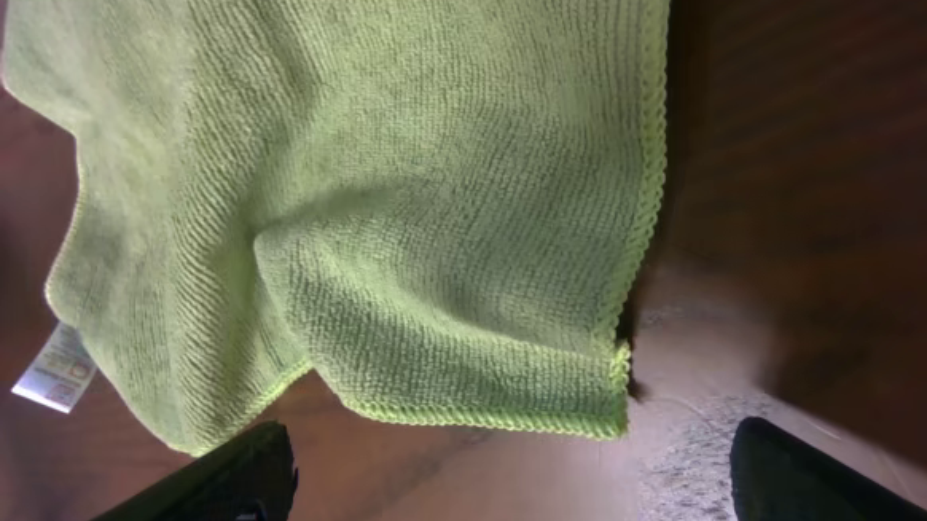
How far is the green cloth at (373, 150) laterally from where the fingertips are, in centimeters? left 3.8cm
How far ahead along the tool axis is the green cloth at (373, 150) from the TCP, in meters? 0.076m
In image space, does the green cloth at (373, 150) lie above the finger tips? yes
